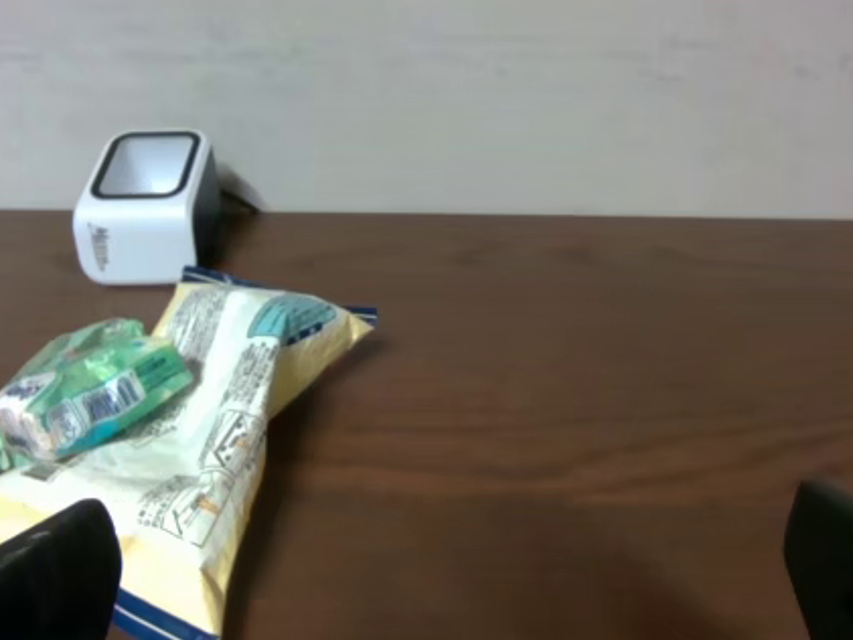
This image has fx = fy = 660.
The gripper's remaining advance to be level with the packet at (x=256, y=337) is 22 centimeters.
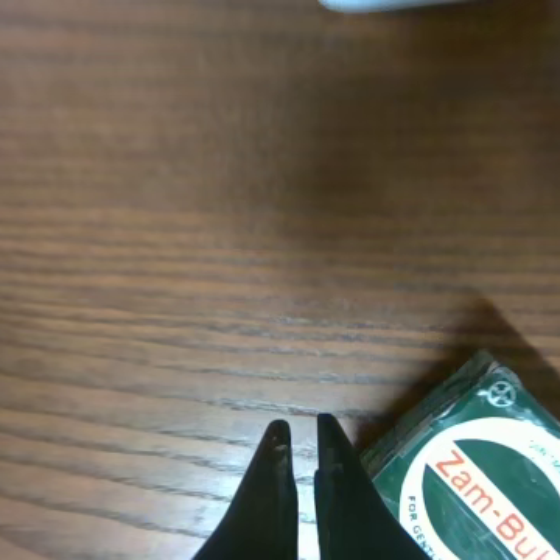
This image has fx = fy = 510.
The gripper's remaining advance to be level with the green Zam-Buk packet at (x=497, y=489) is 3 centimeters.
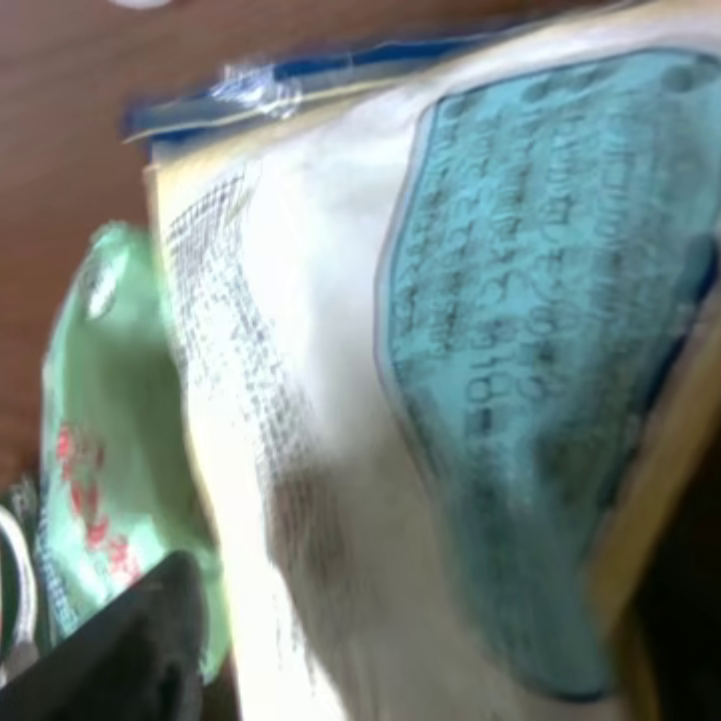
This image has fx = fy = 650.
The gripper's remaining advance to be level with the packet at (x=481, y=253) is 2 centimeters.
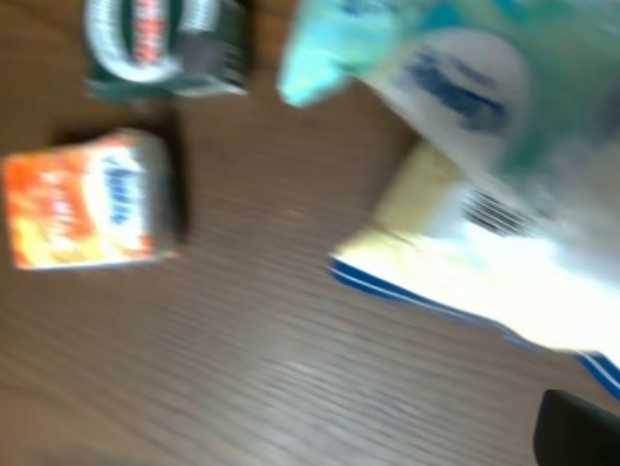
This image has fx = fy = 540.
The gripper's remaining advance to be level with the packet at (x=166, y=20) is 15 centimeters.
